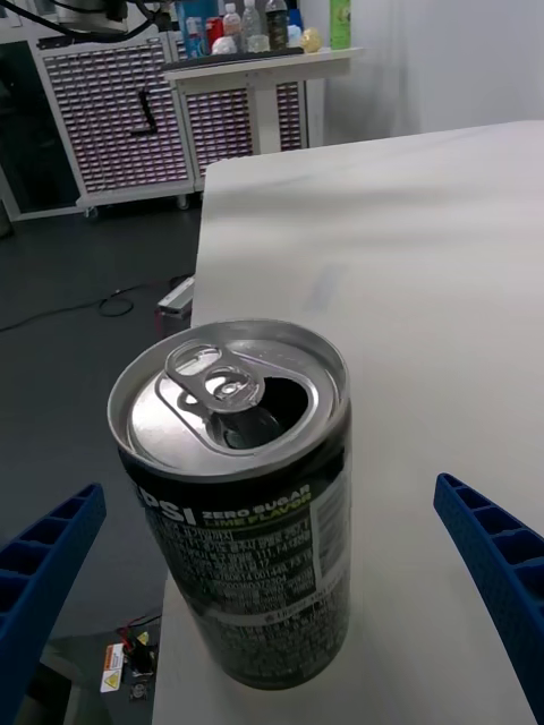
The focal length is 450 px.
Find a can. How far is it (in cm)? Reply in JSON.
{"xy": [243, 461], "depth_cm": 7.9}
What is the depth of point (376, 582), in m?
0.160
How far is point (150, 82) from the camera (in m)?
2.940
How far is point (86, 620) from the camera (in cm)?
95.4
